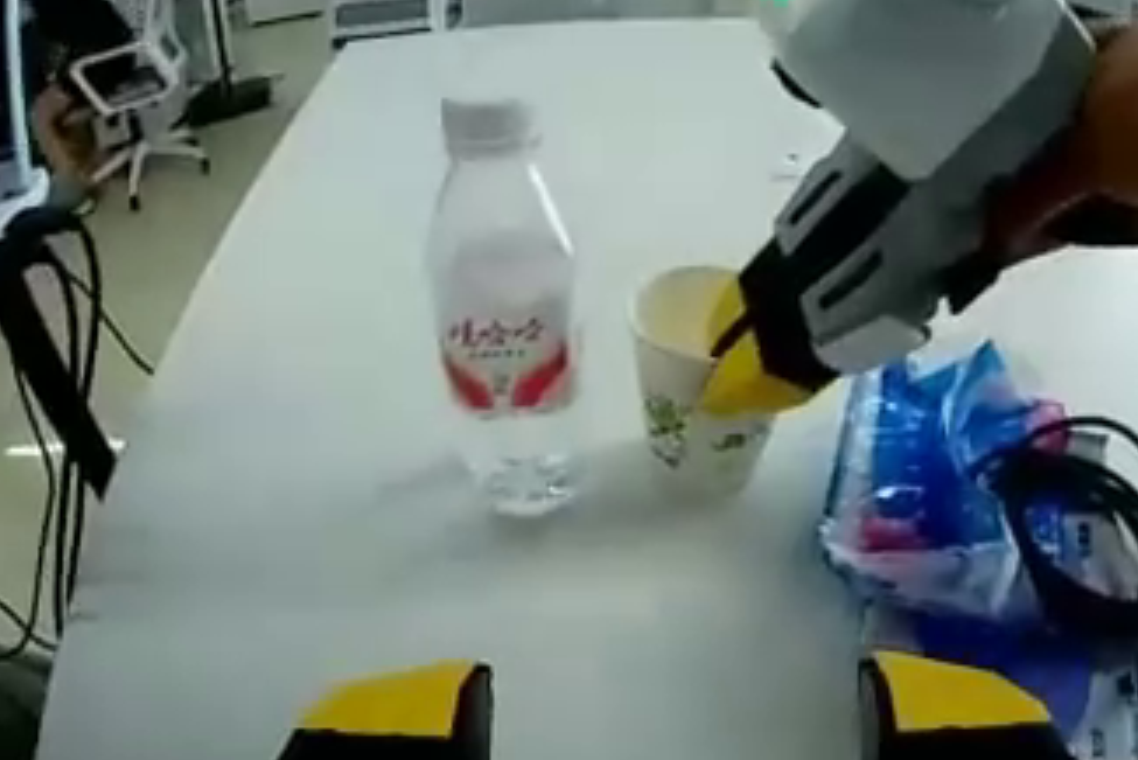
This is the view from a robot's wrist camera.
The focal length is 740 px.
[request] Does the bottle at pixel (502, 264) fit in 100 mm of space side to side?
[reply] yes
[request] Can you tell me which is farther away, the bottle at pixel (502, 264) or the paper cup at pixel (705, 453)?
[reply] the paper cup
